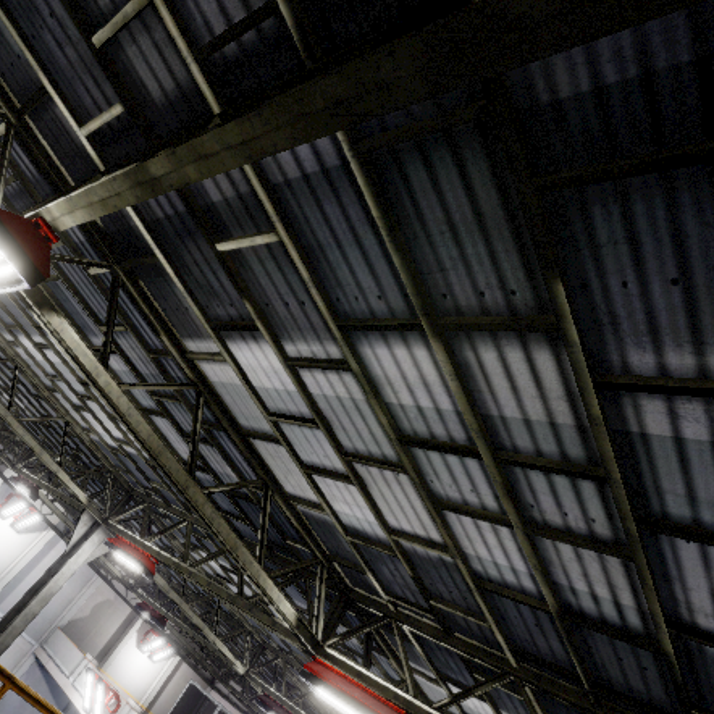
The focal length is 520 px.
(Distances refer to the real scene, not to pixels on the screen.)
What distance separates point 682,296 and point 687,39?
4.28 feet

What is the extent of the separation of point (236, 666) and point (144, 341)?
46.3ft

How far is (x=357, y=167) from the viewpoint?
10.6ft

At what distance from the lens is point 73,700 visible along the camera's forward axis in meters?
23.0

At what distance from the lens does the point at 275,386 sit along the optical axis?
19.6ft

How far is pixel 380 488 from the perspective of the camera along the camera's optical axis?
20.7ft

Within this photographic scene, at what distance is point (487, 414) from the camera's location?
4.42 metres

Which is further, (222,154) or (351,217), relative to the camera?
(351,217)

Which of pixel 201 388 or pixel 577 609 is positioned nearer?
pixel 577 609

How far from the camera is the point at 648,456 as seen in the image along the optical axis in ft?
12.7

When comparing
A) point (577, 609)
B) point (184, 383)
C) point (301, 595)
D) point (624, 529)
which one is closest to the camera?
point (624, 529)

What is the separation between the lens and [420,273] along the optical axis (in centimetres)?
371

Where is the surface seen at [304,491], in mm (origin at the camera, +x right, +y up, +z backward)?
(-794, -1884, -7628)

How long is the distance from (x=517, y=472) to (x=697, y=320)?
84.6 inches

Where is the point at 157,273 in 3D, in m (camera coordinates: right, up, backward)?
(-2.29, 0.96, -5.61)

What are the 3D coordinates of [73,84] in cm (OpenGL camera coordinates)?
(-254, 243, -412)

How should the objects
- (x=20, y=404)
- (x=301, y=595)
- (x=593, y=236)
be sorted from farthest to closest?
(x=20, y=404)
(x=301, y=595)
(x=593, y=236)

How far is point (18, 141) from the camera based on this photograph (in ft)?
16.0

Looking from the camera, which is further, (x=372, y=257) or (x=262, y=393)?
(x=262, y=393)

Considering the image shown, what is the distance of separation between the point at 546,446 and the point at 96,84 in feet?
15.6

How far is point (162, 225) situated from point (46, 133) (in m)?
1.63

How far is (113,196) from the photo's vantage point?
2.86 meters

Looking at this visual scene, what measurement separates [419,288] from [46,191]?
484cm
